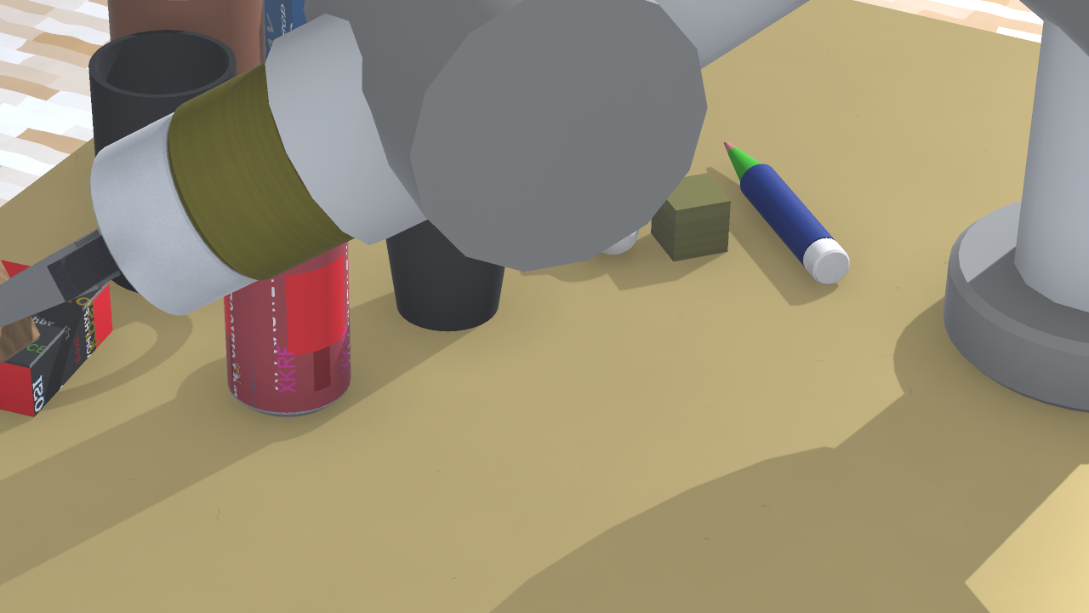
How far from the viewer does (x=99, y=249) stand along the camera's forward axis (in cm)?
101.6

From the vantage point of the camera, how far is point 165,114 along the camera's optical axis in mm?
1268

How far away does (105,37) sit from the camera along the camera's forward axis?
293.6cm

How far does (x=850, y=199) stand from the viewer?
1403mm

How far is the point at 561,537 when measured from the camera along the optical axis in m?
1.169

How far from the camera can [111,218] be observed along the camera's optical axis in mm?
1019

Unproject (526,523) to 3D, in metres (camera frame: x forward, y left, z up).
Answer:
(1.176, 0.007, -0.088)

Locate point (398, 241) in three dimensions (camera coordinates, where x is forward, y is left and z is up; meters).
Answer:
(1.276, 0.064, 0.029)

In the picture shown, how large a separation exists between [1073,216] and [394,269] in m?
0.298

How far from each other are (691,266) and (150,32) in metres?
0.270

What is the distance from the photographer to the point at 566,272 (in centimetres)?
134.2

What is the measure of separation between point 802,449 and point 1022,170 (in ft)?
0.899

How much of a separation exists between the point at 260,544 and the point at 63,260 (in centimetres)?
21.0

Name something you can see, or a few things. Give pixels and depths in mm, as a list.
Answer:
- cube (693, 220): 1343 mm

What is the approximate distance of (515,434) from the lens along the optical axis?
1.230m

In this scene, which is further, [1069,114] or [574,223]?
[1069,114]

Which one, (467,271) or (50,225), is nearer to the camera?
(467,271)

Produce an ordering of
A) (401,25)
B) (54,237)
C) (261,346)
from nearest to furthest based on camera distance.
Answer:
(401,25), (261,346), (54,237)
